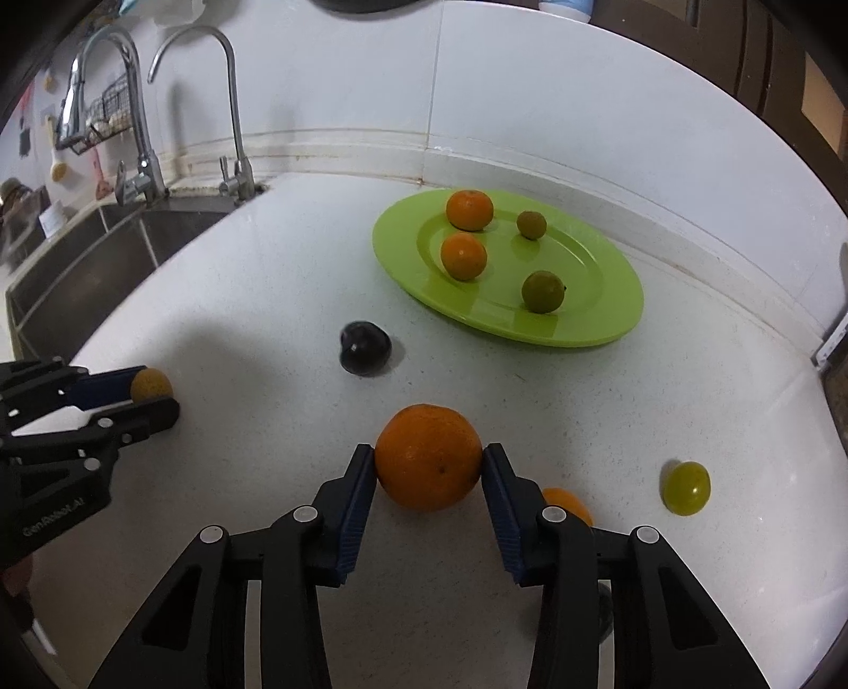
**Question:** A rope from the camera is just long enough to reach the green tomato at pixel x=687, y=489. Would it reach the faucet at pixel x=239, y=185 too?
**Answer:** No.

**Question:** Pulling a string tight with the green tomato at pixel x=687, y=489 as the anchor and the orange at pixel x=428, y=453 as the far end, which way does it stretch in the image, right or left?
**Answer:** Left.

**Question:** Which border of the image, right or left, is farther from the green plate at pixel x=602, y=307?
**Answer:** Left.

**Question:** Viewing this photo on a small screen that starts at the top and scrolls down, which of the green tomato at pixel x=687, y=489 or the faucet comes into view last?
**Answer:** The green tomato.

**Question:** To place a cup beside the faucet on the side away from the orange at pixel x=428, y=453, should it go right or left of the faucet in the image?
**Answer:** Left.

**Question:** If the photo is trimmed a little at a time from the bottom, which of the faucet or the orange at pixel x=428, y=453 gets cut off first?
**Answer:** The orange.

